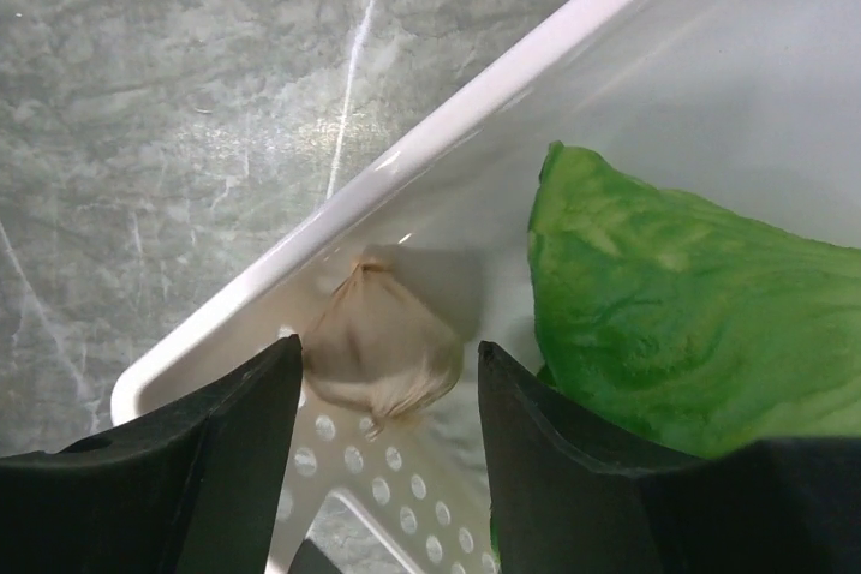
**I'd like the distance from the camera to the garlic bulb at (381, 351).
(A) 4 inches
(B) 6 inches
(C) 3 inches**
(B)

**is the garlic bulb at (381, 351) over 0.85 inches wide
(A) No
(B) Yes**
(B)

